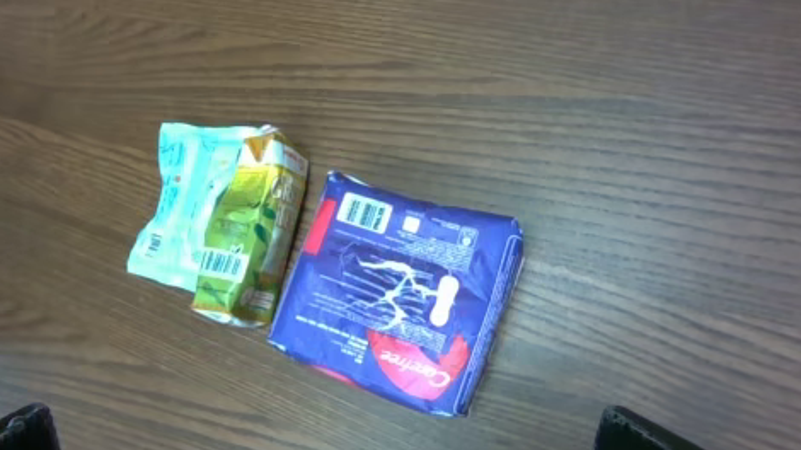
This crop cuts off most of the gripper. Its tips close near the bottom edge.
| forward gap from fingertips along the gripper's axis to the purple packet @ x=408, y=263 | 22 cm |
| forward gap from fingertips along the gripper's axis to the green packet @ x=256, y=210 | 28 cm |
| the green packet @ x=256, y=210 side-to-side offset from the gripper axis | left by 5 cm |
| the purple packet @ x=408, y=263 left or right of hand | right |
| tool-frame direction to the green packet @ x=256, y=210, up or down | down |
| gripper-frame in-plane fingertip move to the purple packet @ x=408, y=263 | right by 5 cm / down by 8 cm |
